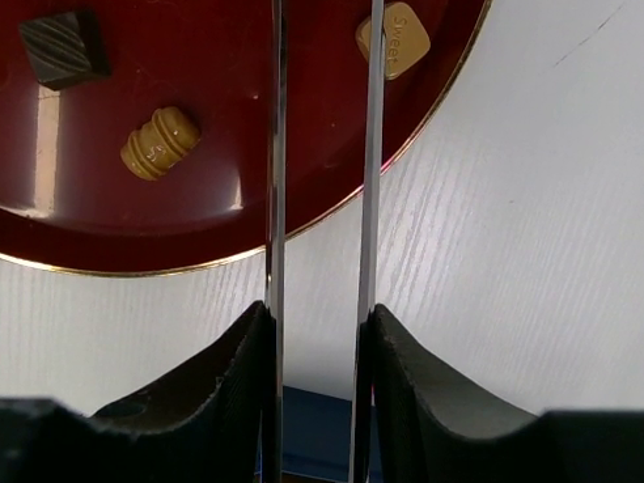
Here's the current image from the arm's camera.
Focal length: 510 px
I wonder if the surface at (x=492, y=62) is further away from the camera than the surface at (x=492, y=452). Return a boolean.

True

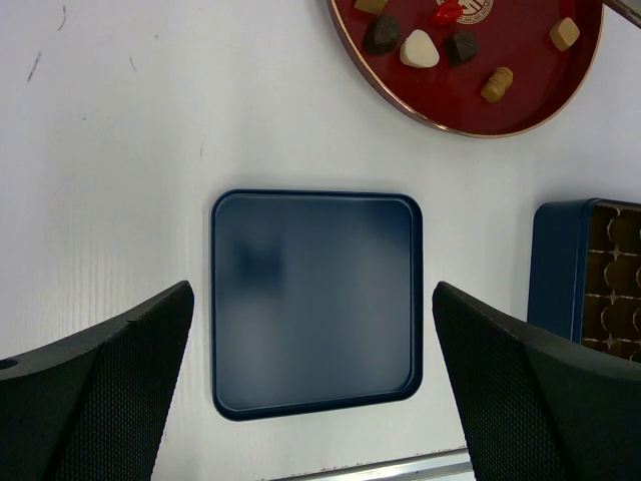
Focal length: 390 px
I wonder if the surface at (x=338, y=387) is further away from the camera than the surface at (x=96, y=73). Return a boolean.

True

